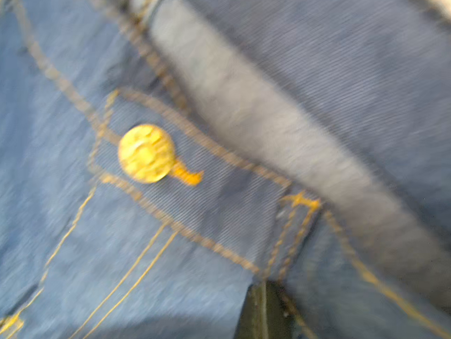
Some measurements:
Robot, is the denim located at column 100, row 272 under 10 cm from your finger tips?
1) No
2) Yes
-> 2)
